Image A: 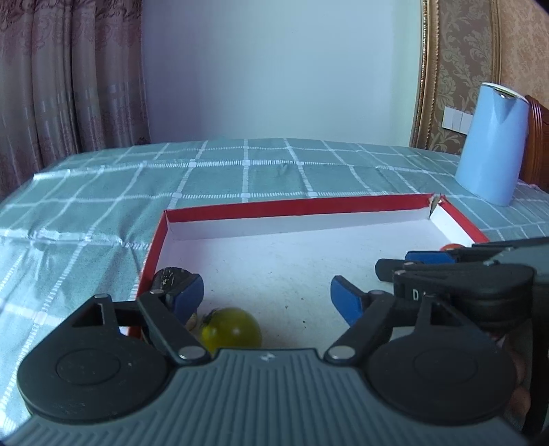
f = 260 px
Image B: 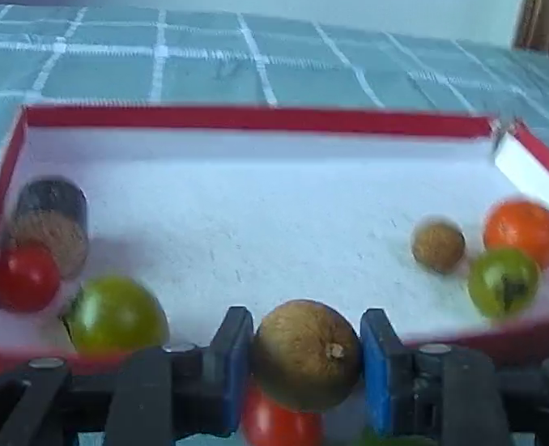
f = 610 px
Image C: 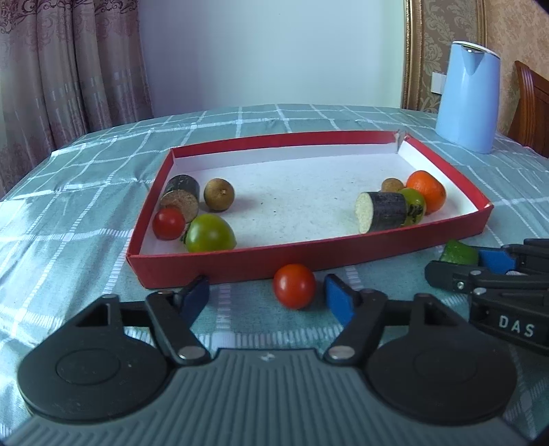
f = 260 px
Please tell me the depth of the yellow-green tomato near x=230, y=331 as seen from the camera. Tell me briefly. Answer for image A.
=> Around 124 mm.
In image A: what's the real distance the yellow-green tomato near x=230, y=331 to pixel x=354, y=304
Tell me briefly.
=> Roughly 64 mm in a straight line.
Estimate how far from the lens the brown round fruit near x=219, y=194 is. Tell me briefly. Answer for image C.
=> 221 mm or so.
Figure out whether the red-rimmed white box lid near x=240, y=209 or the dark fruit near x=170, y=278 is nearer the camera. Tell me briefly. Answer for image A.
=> The dark fruit, it seems.
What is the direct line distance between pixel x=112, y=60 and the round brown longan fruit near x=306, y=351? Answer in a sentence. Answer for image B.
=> The distance is about 418 mm.
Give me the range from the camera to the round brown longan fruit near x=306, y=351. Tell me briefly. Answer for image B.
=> Depth: 134 mm.
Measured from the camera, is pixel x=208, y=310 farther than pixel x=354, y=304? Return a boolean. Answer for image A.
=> true
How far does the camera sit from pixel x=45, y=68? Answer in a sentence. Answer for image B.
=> The depth is 452 mm.
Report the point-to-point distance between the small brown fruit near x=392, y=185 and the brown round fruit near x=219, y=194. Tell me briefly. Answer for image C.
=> Just about 161 mm.
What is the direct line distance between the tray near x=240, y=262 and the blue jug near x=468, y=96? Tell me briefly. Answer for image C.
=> approx 542 mm
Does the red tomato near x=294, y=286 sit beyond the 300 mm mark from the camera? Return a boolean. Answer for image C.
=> false
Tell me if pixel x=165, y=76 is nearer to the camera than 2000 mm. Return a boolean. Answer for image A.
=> true
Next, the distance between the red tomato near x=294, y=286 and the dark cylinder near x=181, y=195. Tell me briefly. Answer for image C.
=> Looks like 124 mm.
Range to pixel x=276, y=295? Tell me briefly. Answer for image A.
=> Roughly 189 mm.
